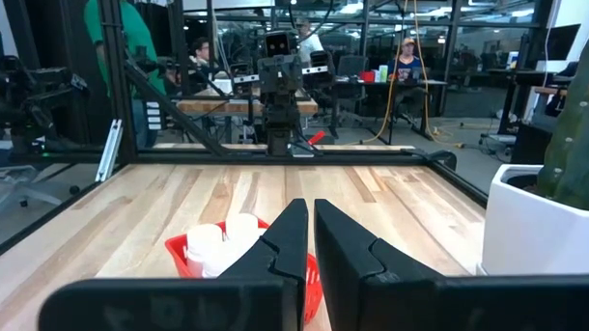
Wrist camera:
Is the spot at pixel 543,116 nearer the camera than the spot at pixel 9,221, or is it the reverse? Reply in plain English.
The spot at pixel 9,221 is closer to the camera.
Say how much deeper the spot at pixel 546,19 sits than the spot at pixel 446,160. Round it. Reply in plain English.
Roughly 117in farther from the camera.
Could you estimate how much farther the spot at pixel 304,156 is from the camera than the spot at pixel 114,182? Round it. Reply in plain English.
Approximately 5in.
